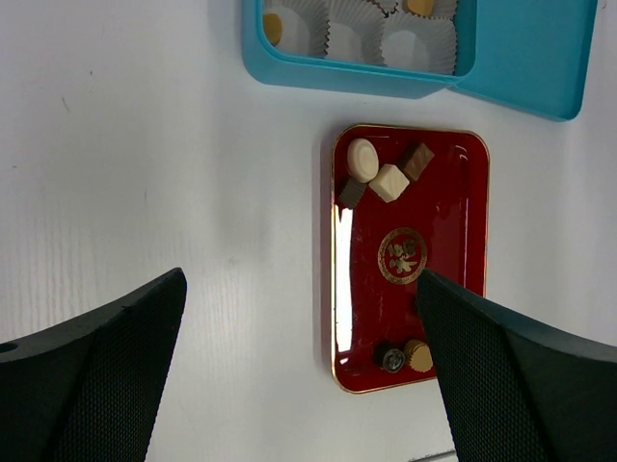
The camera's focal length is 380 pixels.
Operator: Would you need to subtract from the lid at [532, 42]'s x-coordinate to reach the centre's x?
Robot: yes
Operator: If the gripper sweeps from the far left of the camera view to the far right, does it pass the lid after or before passing its current position?
Robot: after
